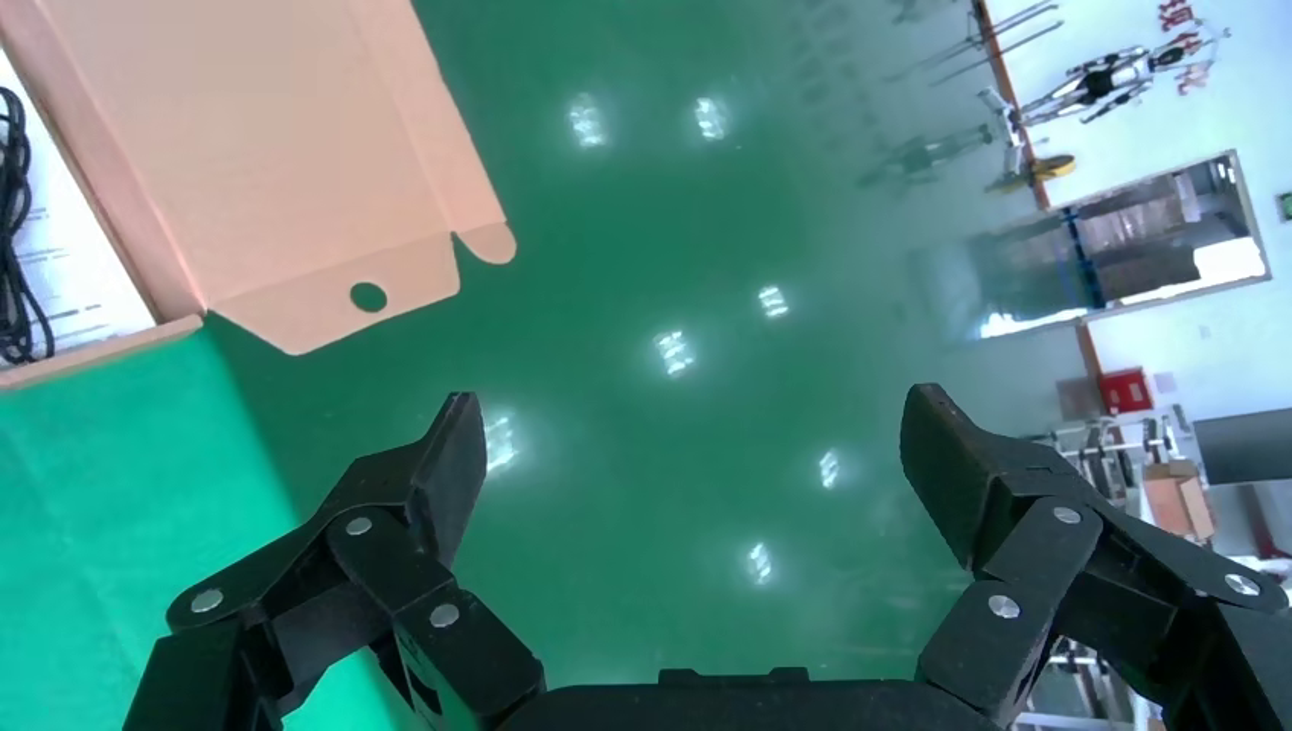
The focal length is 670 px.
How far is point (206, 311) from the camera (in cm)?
37.2
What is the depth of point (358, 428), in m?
0.483
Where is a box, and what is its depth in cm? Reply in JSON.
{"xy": [1169, 486], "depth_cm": 379.8}
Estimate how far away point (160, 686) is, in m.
0.074
